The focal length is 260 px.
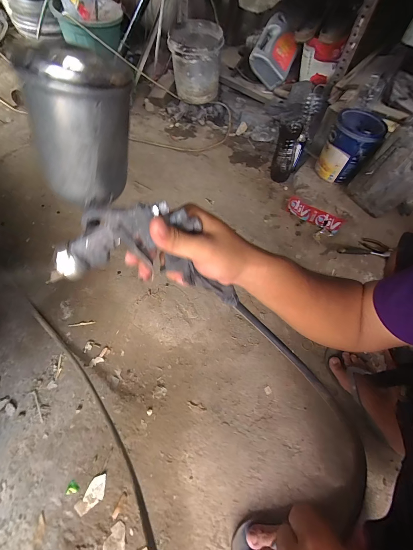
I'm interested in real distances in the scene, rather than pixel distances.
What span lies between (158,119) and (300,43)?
0.749m

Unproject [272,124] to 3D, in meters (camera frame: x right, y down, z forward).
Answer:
(0.342, -0.784, 1.331)

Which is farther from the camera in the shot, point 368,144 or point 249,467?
point 368,144

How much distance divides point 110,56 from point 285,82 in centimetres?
91.7

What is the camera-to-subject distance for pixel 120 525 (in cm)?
53.9

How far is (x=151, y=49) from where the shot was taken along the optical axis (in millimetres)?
1586

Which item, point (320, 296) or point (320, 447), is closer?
point (320, 296)

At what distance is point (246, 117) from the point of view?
4.419 feet

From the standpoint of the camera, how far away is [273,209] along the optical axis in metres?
1.028

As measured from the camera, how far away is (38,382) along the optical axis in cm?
64.0

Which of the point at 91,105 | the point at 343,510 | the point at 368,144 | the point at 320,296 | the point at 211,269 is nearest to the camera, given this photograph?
the point at 91,105

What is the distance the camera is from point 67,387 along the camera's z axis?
25.32 inches

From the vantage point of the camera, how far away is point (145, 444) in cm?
60.3

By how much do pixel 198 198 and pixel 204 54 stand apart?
0.722m

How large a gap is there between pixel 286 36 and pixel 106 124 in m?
1.382

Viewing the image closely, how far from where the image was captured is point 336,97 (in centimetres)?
104.3

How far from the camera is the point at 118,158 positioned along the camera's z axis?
0.743 ft

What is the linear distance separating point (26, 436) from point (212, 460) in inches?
17.08

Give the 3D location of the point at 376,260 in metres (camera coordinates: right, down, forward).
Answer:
(0.588, -0.049, 0.883)

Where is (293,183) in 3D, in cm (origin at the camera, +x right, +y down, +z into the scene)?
(36.7, -38.7, 108.1)

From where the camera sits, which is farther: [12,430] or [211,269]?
[12,430]

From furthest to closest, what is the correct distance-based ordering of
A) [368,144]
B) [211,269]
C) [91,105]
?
[368,144] → [211,269] → [91,105]

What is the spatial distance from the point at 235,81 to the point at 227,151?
0.506m
